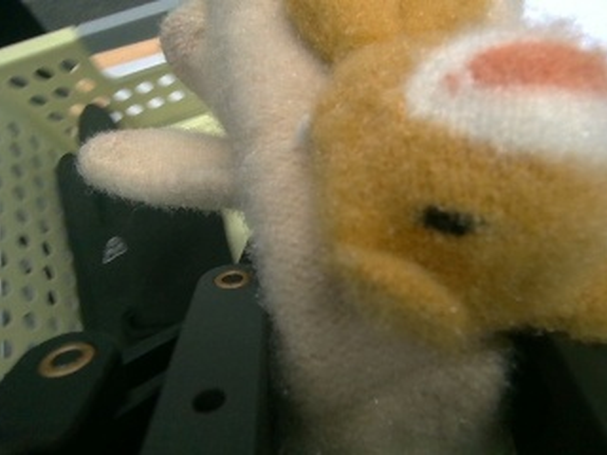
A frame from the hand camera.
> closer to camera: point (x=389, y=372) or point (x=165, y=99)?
point (x=389, y=372)
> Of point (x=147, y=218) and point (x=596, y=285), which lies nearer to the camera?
point (x=596, y=285)
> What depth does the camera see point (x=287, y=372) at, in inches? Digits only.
2.8
